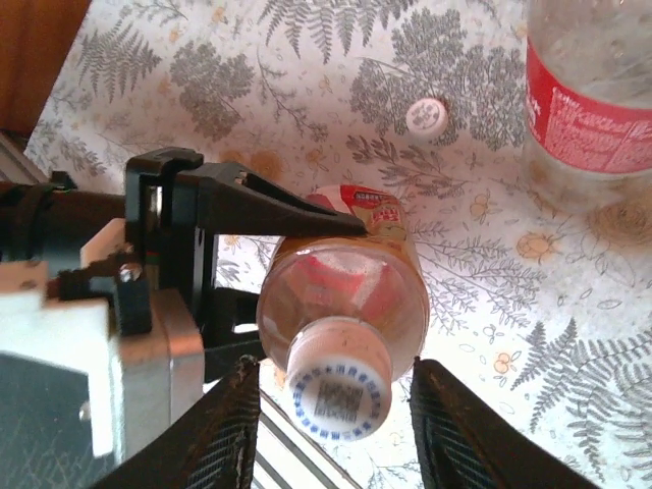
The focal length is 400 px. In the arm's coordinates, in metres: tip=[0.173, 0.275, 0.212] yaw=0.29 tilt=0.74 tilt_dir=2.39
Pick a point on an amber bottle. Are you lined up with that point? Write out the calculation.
Amber bottle: at (341, 295)
Going straight down, the gripper lands at: (348, 376)
Offset right in the image ~ -0.013 m
Offset up in the image ~ 0.022 m
Image right, in the arm's axes = (cos(yaw), sin(yaw)) = (cos(0.29), sin(0.29)) = (0.958, 0.286)
Image up, in the arm's axes = (-sin(yaw), cos(yaw)) = (-0.286, 0.958)
Move = offset right * image right + offset up * image up = -0.013 * (0.958, 0.286) + 0.022 * (-0.286, 0.958) = (-0.019, 0.017) m
Goal = tip + move = (0.173, 0.275) + (-0.019, 0.017) = (0.154, 0.292) m
Distance to move = sqrt((-0.019)**2 + 0.017**2) = 0.025 m
Lined up (within 0.02 m)? 0.025 >= 0.02, so no
